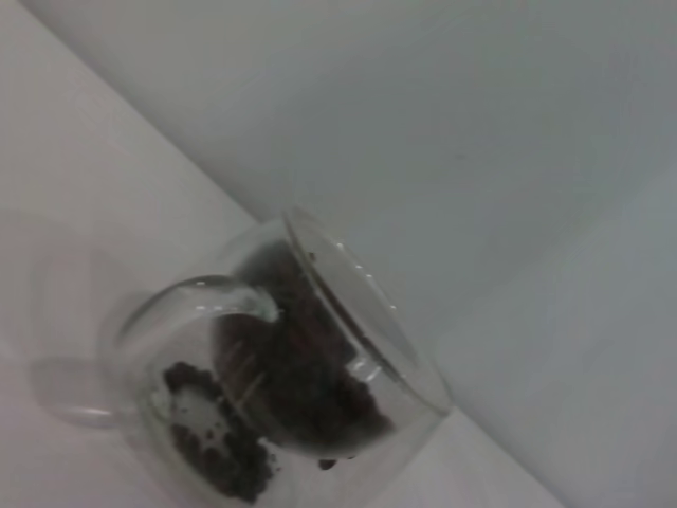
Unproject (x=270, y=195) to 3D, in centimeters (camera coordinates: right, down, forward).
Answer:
(-4.7, -4.8, 49.8)

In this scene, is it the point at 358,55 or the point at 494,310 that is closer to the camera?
the point at 358,55

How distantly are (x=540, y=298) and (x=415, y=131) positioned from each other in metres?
0.222

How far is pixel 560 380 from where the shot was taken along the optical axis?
67.0cm

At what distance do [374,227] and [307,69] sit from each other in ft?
0.486

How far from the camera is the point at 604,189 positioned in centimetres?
55.3

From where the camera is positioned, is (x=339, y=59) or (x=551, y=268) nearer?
(x=339, y=59)

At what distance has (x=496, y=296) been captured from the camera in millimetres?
601

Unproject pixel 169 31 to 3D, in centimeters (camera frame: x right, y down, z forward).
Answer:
(-10.3, -14.4, 41.3)

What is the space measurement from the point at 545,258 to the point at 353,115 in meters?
0.234

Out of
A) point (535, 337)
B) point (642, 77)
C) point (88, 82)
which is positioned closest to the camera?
point (88, 82)

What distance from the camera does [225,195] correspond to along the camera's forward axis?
466 mm

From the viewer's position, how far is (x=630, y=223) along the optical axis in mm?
575

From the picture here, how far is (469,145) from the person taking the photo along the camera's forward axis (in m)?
0.509

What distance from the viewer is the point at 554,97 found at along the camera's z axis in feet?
1.639

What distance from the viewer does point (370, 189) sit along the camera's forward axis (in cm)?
51.5

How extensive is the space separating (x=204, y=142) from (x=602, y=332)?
0.431 m

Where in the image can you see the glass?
(287,370)
